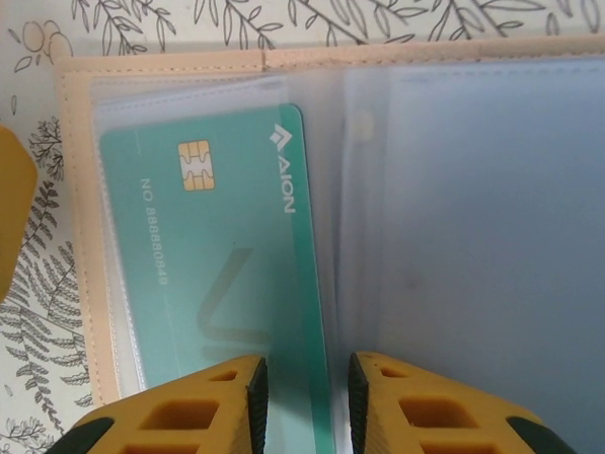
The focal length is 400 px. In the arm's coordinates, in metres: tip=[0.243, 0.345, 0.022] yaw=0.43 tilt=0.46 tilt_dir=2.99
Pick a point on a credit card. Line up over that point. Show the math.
Credit card: pixel (213, 290)
Going straight down, the gripper lands at: (313, 367)
Error right in the picture ~ -0.025 m
Error up in the picture ~ 0.017 m
Picture right, in the arm's axes = (cos(yaw), sin(yaw)) = (cos(0.43), sin(0.43)) = (0.909, 0.417)
Picture up, in the arm's axes = (-sin(yaw), cos(yaw)) = (-0.417, 0.909)
Move = error right * picture right + error up * picture up = -0.025 * (0.909, 0.417) + 0.017 * (-0.417, 0.909) = (-0.030, 0.005) m
New position = tip + move = (0.243, 0.345) + (-0.030, 0.005) = (0.213, 0.350) m
Length of the move = sqrt((-0.030)**2 + 0.005**2) = 0.030 m
Lined up before the move (within 0.02 m)? 0.030 >= 0.02, so no
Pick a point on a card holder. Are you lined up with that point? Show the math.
Card holder: pixel (487, 238)
Going straight down, the gripper lands at: (313, 367)
Error right in the picture ~ 0.036 m
Error up in the picture ~ 0.034 m
Picture right, in the arm's axes = (cos(yaw), sin(yaw)) = (cos(0.43), sin(0.43)) = (0.909, 0.417)
Picture up, in the arm's axes = (-sin(yaw), cos(yaw)) = (-0.417, 0.909)
Move = error right * picture right + error up * picture up = 0.036 * (0.909, 0.417) + 0.034 * (-0.417, 0.909) = (0.019, 0.046) m
New position = tip + move = (0.243, 0.345) + (0.019, 0.046) = (0.262, 0.391) m
Length of the move = sqrt(0.019**2 + 0.046**2) = 0.050 m
Lined up (within 0.02 m)? 0.050 >= 0.02, so no
